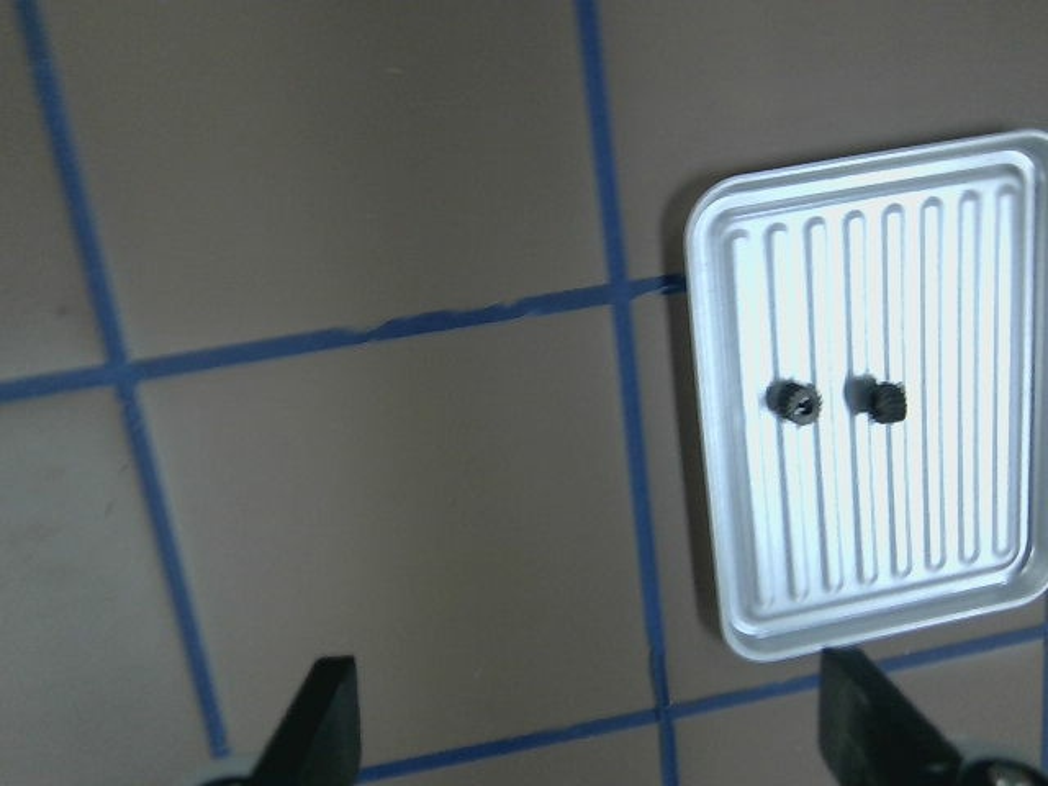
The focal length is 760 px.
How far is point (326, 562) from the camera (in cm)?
39.3
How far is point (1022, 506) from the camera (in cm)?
43.0
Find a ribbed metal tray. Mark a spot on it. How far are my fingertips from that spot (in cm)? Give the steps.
Where the fingertips would meet: pixel (583, 667), depth ≈ 16.0 cm
Ribbed metal tray: pixel (845, 277), depth ≈ 38.6 cm
Forward = object depth - fingertip depth = 38.6 - 16.0 = 22.6 cm
Right of the fingertips ≈ 14.9 cm
Down from the fingertips ≈ -11.6 cm
Straight-line distance = √(forward² + right² + down²) = √(22.6² + 14.9² + (-11.6)²) = 29.5 cm
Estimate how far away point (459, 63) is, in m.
0.344
